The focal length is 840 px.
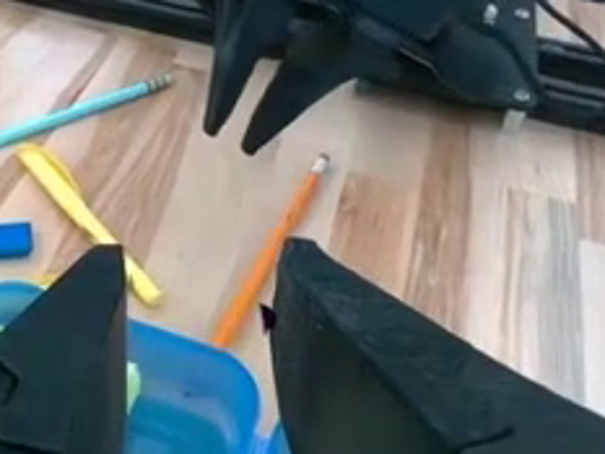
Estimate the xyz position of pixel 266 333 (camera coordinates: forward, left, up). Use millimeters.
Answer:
(439, 21, -53)

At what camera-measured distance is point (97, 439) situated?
0.073m

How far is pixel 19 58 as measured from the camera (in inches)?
22.60

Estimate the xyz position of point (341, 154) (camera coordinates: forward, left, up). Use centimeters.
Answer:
(55.9, -2.2, 4.8)

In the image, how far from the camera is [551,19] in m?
0.702

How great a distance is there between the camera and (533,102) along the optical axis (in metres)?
0.595

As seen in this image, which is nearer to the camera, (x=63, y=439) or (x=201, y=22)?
(x=63, y=439)

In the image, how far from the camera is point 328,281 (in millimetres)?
94

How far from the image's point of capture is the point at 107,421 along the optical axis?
0.082 metres

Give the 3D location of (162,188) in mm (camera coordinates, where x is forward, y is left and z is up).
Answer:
(504, 86, 24)

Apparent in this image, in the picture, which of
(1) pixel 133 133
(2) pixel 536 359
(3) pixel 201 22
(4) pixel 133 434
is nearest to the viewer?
(4) pixel 133 434

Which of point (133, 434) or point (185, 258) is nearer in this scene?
point (133, 434)

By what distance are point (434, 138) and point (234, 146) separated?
0.136 metres

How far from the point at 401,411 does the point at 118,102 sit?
0.513 meters

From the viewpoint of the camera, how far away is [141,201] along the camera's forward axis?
1.611ft

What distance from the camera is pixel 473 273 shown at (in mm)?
502

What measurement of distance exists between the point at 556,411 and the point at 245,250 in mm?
413

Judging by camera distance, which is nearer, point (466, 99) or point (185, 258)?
point (185, 258)

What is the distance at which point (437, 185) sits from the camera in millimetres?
554

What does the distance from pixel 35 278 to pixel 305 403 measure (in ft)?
1.207

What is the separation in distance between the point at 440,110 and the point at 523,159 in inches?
2.58

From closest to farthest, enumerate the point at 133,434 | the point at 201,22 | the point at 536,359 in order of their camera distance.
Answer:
1. the point at 133,434
2. the point at 536,359
3. the point at 201,22

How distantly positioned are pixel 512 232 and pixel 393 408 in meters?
0.475
